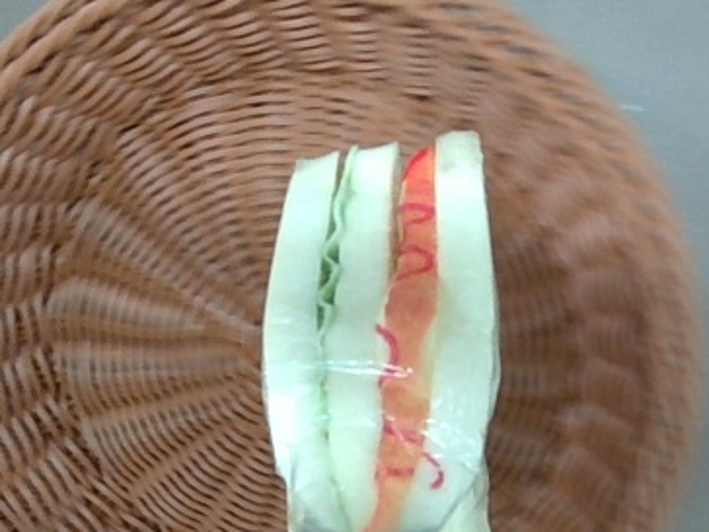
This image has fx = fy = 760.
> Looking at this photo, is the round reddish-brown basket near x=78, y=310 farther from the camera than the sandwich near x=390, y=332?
Yep
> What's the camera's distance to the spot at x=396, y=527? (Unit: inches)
About 5.2 in from the camera.
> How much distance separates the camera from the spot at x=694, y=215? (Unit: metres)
Its depth is about 0.288 m.
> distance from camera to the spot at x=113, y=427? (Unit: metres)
It's about 0.331 m away.
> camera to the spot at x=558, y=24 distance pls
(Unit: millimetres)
287 mm or so.
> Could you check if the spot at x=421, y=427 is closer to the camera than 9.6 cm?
Nope
